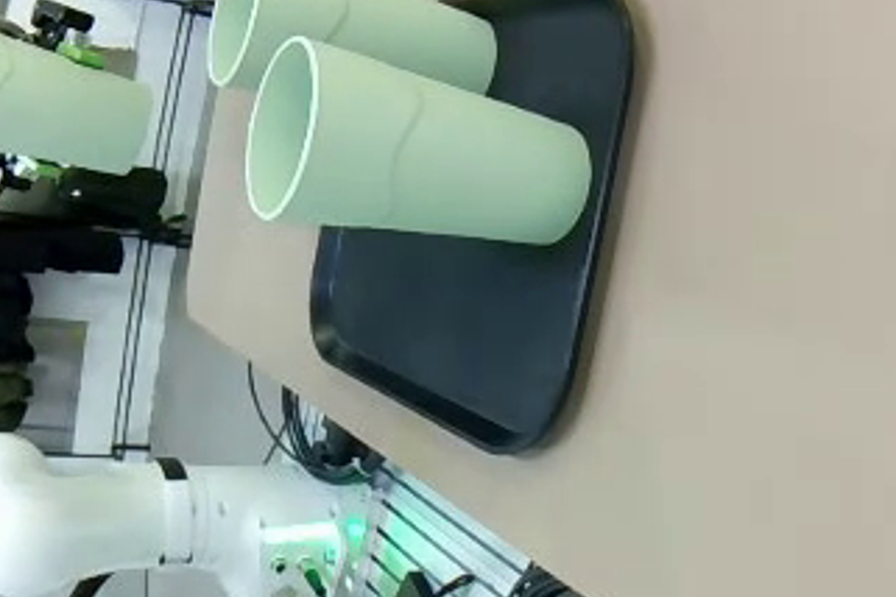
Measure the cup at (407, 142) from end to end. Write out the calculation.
Real span ≈ 17.3 cm
Endpoints: (252, 124), (591, 164)
Apparent span = √((591 - 252)² + (164 - 124)²) = 341 px
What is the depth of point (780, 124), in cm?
40.1
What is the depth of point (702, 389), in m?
0.44
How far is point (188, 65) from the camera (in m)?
4.11
